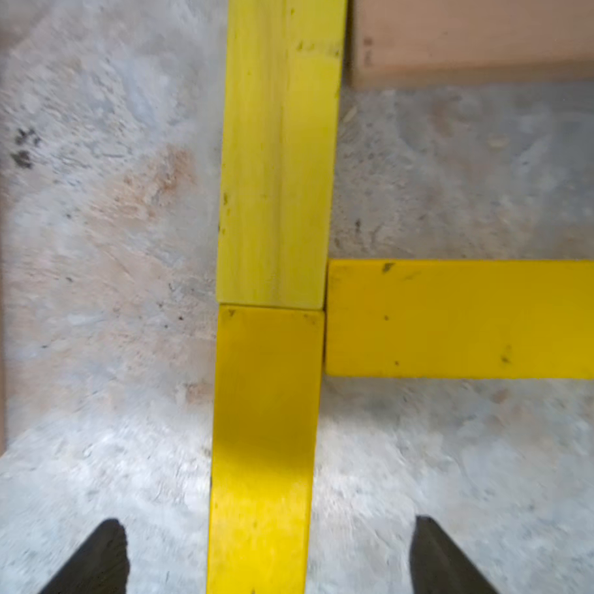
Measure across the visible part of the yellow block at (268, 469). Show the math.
True size ≈ 3.0 cm
Opposite edges: (211, 466), (313, 472)
Size in pixels = √((313 - 211)² + (472 - 466)²) = 102 px
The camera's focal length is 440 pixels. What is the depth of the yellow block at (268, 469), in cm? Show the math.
Distance from the camera = focal length · true size / size in pixels = 440 · 3.0 / 102 = 12.9 cm
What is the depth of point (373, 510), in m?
0.144
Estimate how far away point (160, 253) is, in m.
0.137
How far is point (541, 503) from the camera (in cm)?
14.0
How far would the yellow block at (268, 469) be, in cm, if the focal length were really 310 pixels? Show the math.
Distance from the camera = focal length · true size / size in pixels = 310 · 3.0 / 102 = 9.1 cm
